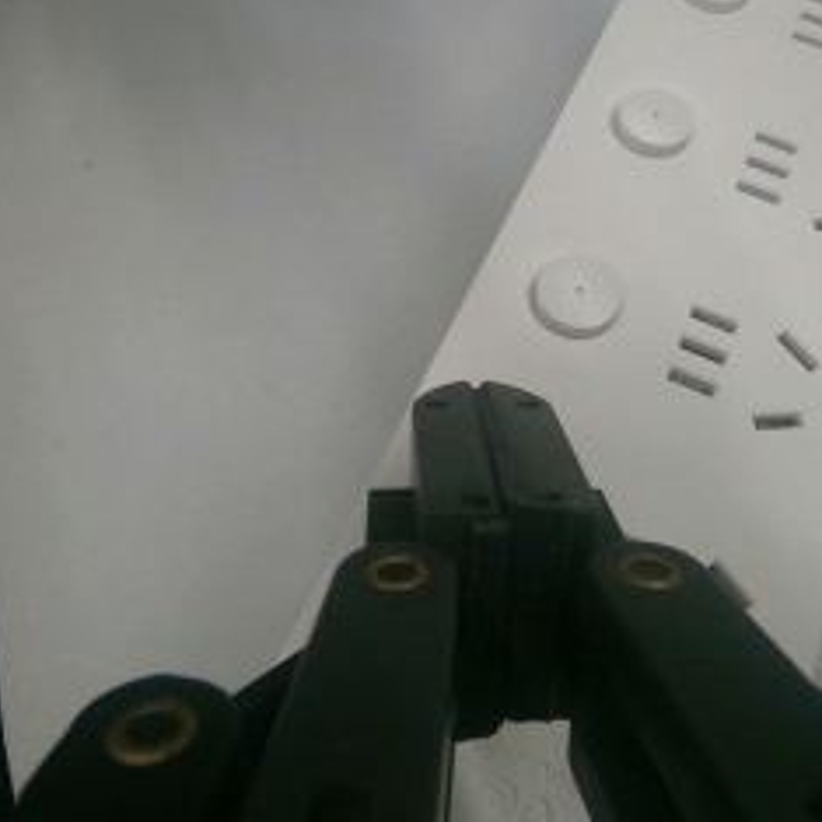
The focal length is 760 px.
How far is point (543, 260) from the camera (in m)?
0.131
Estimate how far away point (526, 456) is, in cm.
8.3
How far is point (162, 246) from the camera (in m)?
0.167
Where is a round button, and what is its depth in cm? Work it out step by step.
Location: (575, 288)
Edges: (533, 299), (620, 299)
Apparent size = 620 - 533 = 87 px
Real size ~ 1.5 cm
Depth = focal length * real size / apparent size = 760 * 1.5 / 87 = 13.1 cm
